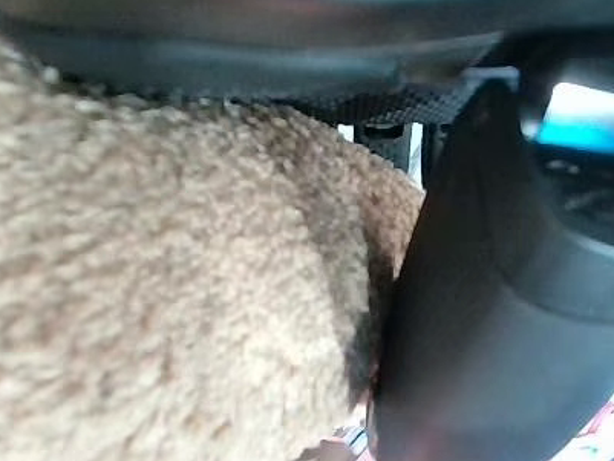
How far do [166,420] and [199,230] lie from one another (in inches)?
1.16

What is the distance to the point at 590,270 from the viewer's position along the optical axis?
4.9cm

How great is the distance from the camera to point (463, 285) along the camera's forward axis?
0.198 feet

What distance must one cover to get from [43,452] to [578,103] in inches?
2.94

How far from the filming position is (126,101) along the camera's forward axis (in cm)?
7.3

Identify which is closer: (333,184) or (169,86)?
(169,86)

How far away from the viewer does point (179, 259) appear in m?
0.076

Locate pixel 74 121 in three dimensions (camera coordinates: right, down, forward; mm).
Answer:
(-35, -16, 72)

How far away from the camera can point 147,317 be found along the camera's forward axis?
70 millimetres

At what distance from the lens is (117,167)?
0.248ft

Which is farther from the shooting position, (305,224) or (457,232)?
(305,224)

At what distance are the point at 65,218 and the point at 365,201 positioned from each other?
0.051 meters

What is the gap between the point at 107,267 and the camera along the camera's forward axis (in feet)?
0.230

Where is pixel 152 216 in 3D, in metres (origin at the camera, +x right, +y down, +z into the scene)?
(-0.024, -0.002, 0.076)

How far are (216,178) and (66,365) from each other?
0.036 metres

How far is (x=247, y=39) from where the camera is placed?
0.055m

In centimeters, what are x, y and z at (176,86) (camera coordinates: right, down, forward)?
(-1.8, -2.0, 6.6)

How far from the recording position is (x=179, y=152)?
0.257 ft

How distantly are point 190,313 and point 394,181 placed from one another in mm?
49

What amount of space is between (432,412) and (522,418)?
0.50 inches

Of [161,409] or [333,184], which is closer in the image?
[161,409]
